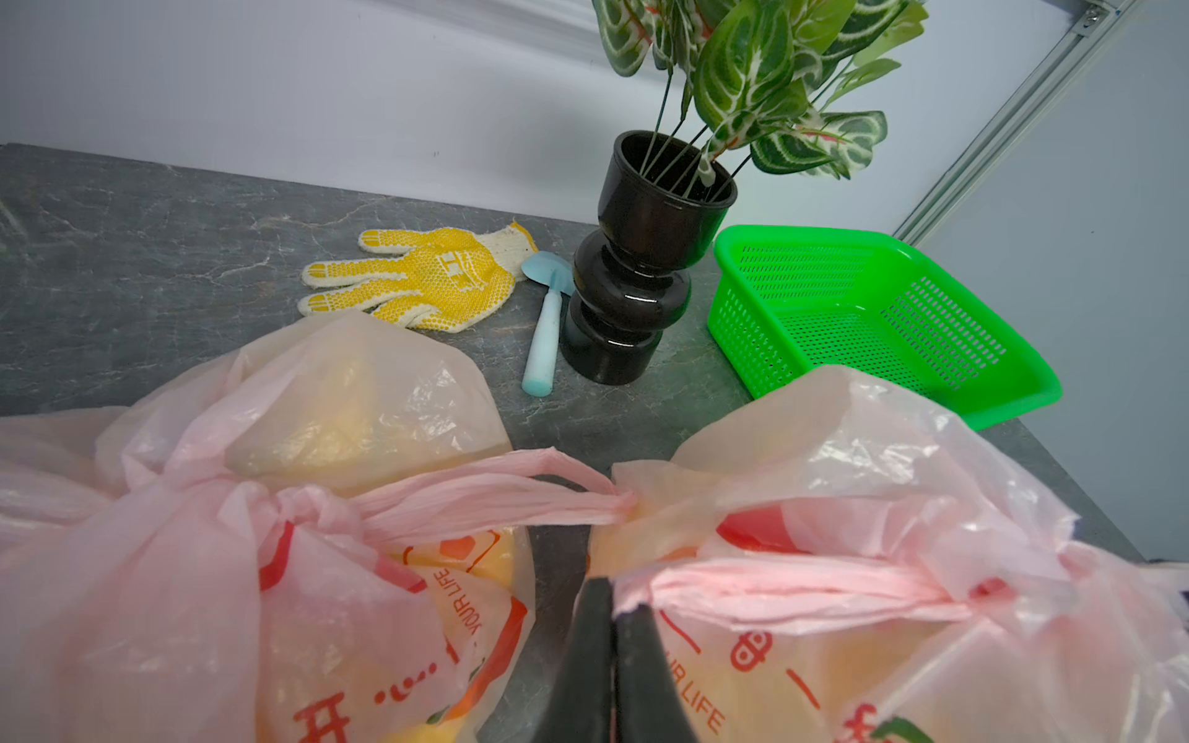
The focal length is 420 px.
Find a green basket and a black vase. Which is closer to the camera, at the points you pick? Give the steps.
Green basket: at (823, 295), depth: about 58.6 cm
Black vase: at (658, 228), depth: about 27.8 cm
Compare the depths: 27.8 < 58.6
Closer to the camera: black vase
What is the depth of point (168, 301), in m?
0.32
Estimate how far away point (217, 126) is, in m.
0.41
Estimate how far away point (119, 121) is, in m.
0.39
